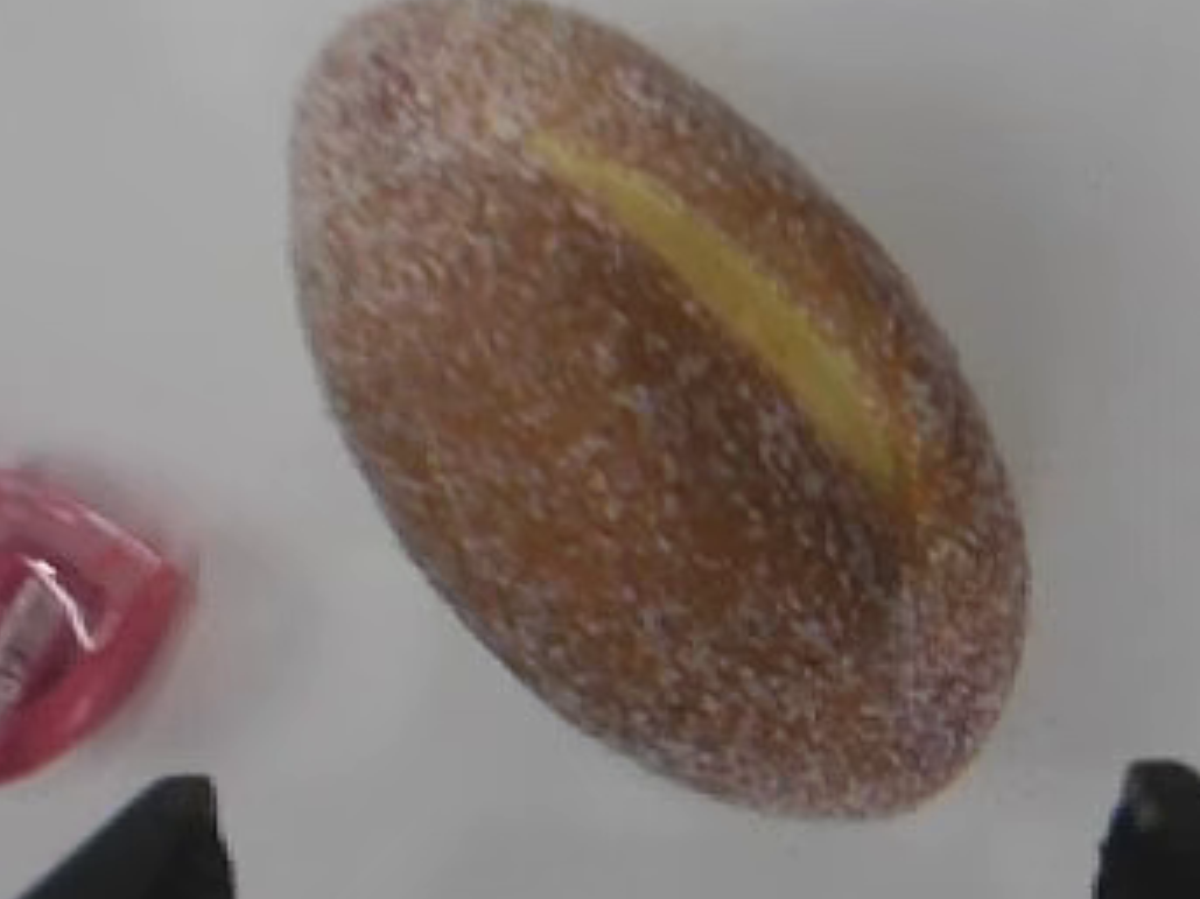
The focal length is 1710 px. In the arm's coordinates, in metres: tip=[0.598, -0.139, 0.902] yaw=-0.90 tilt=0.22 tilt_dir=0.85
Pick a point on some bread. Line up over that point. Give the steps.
Bread: at (648, 404)
Spot straight below the gripper: (666, 598)
Error right in the picture ≈ -0.002 m
Error up in the picture ≈ 0.020 m
Picture right, in the arm's axes = (cos(yaw), sin(yaw)) = (cos(-0.90), sin(-0.90)) = (0.622, -0.783)
Picture up, in the arm's axes = (-sin(yaw), cos(yaw)) = (0.783, 0.622)
Move = error right × picture right + error up × picture up = -0.002 × (0.622, -0.783) + 0.020 × (0.783, 0.622) = (0.014, 0.014) m
Target = tip + move = (0.598, -0.139) + (0.014, 0.014) = (0.612, -0.125) m
Distance to move = √(0.014² + 0.014²) = 0.01980 m
Lined up already (within 0.02 m)? 0.01980 < 0.02, so yes
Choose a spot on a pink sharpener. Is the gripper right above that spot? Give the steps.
Pink sharpener: at (1, 624)
Spot straight below the gripper: (666, 598)
Error right in the picture ≈ -0.087 m
Error up in the picture ≈ -0.016 m
Picture right, in the arm's axes = (cos(yaw), sin(yaw)) = (cos(-0.90), sin(-0.90)) = (0.622, -0.783)
Picture up, in the arm's axes = (-sin(yaw), cos(yaw)) = (0.783, 0.622)
Move = error right × picture right + error up × picture up = -0.087 × (0.622, -0.783) + (-0.016) × (0.783, 0.622) = (-0.067, 0.058) m
Target = tip + move = (0.598, -0.139) + (-0.067, 0.058) = (0.531, -0.081) m
Distance to move = √((-0.067)² + 0.058²) = 0.089 m
Lined up (within 0.02 m)? 0.089 ≥ 0.02, so no
